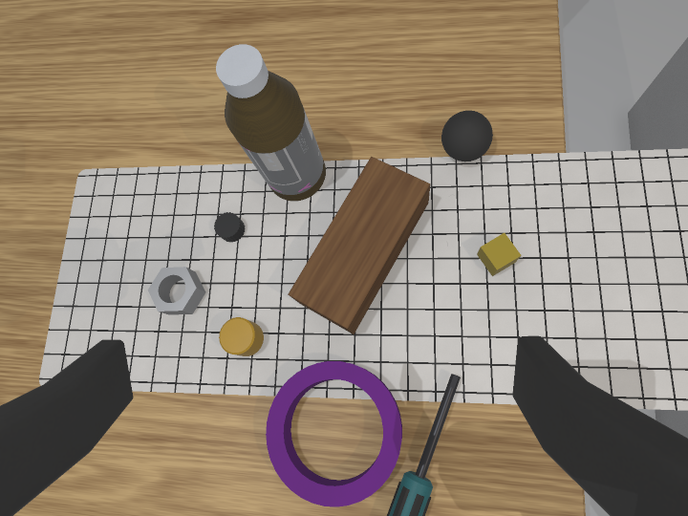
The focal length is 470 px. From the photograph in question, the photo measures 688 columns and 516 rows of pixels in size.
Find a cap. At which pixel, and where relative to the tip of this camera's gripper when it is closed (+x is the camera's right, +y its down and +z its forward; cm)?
(229, 226), offset (-9.6, -5.6, 30.3)

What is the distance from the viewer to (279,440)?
36.1 centimetres

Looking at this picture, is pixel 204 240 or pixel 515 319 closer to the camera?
pixel 515 319

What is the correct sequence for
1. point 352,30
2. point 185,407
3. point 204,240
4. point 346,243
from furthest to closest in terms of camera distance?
point 352,30, point 204,240, point 185,407, point 346,243

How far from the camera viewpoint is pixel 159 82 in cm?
49.5

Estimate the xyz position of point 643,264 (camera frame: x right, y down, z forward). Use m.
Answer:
(0.241, 0.005, 0.383)

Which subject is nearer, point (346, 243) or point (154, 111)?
point (346, 243)

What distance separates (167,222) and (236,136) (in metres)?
0.15

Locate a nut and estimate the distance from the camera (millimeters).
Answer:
(166, 285), 423 millimeters

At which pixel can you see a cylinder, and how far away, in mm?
(241,336), 383 mm

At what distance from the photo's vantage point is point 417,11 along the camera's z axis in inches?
18.73

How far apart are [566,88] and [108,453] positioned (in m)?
1.16

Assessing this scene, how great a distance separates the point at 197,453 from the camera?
0.39m

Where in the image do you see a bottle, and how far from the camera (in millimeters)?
(270,124), 325 millimeters

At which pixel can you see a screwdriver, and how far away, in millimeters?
(416, 482), 342 millimeters

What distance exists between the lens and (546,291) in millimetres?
387

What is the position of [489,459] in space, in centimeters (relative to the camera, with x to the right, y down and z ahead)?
(11.1, 15.3, 36.2)

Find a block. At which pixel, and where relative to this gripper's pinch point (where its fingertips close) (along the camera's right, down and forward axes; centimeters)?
(361,245), offset (2.0, -3.9, 25.2)

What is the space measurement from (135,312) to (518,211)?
351mm

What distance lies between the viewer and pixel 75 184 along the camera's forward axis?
1.562 feet

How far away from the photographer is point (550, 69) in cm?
44.0

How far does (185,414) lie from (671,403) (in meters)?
0.38

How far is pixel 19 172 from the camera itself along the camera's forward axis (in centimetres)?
48.9
